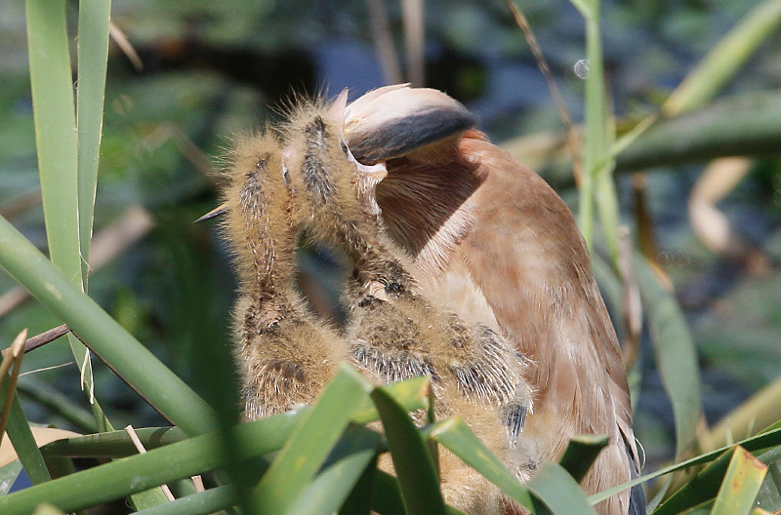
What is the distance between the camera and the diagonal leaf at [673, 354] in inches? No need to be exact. The camera is 21 in from the diagonal leaf at [673, 354].
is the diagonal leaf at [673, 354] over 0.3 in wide yes
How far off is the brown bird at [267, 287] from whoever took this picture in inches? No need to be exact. Somewhere near 17 in.
